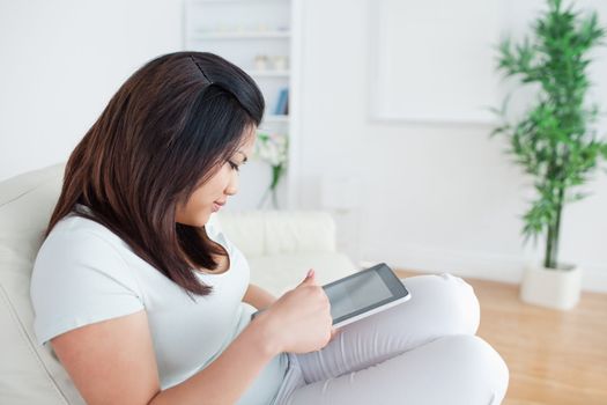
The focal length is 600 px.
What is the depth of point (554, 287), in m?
2.90
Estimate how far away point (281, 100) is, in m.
3.46
